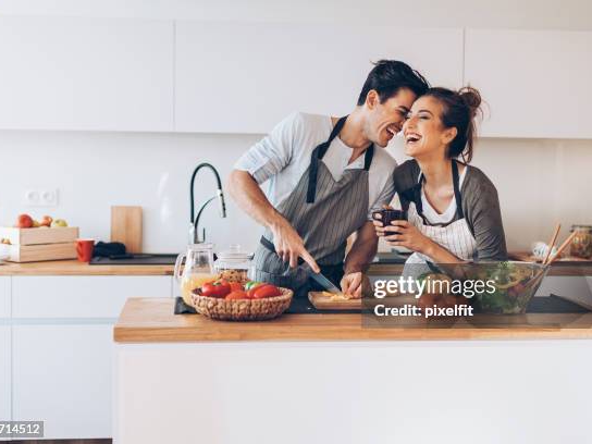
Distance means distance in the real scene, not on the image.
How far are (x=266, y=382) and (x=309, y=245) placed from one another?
3.68 ft

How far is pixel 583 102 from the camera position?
401 cm

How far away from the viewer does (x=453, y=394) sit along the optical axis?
2.22 metres

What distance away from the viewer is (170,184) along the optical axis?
14.2 ft

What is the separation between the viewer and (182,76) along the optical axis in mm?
3856

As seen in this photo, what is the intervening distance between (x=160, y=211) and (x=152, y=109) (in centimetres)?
69

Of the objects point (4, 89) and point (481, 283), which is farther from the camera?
point (4, 89)

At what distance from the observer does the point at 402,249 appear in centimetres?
423

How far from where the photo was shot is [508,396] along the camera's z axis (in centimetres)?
224

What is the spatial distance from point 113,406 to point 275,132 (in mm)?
1476

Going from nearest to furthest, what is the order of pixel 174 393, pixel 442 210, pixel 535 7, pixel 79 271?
pixel 174 393
pixel 442 210
pixel 79 271
pixel 535 7

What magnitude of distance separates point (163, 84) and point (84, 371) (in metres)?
1.44

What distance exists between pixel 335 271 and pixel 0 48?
1.98 m

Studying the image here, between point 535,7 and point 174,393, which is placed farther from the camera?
point 535,7

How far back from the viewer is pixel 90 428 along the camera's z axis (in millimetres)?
3720

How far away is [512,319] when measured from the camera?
233 centimetres

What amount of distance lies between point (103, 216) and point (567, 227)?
8.63 feet

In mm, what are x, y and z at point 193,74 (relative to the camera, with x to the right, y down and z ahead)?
(-510, -731, 3861)

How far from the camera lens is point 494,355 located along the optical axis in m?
2.23

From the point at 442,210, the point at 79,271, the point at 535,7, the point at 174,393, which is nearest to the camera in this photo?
the point at 174,393

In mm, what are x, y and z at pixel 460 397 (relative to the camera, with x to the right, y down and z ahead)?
(472, 504, 2225)

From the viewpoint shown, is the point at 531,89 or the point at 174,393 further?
the point at 531,89

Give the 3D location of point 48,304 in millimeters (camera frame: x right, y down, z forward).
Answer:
(-1171, 389, 3686)
